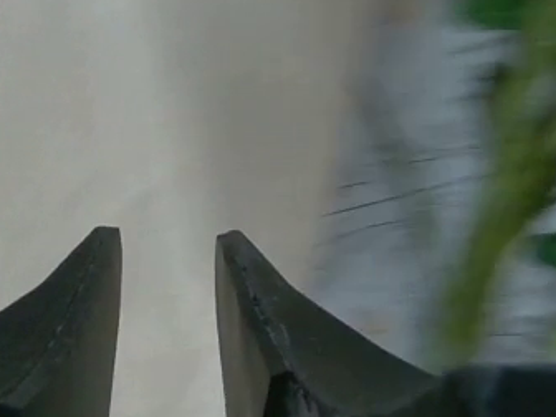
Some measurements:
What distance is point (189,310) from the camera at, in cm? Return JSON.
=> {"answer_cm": 31.8}
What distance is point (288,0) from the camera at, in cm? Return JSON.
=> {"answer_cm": 29.7}
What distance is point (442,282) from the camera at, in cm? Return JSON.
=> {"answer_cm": 30.3}
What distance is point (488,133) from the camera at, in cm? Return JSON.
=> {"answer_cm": 29.4}
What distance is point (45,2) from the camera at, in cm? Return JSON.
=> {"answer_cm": 30.9}
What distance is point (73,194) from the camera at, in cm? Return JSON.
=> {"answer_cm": 31.8}
